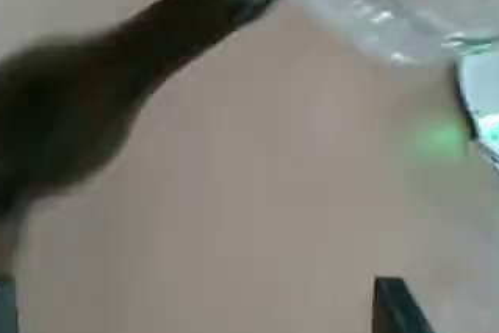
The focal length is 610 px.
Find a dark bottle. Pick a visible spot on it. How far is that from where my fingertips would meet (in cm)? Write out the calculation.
Where the fingertips would meet: pixel (199, 286), depth ≈ 15.6 cm
Dark bottle: pixel (46, 119), depth ≈ 30.6 cm
Forward = object depth - fingertip depth = 30.6 - 15.6 = 15.0 cm
Right of the fingertips ≈ -8.5 cm
Down from the fingertips ≈ -3.6 cm
Straight-line distance = sqrt(forward^2 + right^2 + down^2) = sqrt(15.0^2 + (-8.5)^2 + (-3.6)^2) = 17.6 cm
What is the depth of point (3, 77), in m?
0.324
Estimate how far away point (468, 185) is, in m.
0.865
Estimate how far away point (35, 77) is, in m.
0.311
